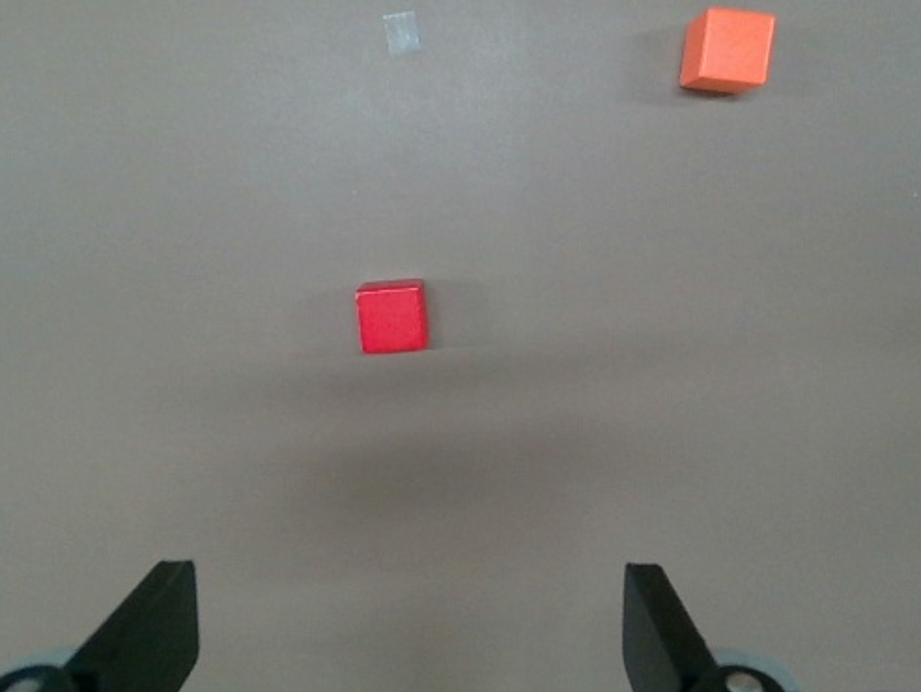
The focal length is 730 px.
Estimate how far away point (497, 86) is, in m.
0.564
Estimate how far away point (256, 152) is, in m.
0.569
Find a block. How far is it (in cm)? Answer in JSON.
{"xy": [727, 40], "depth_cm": 51.8}
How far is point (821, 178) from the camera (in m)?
0.578
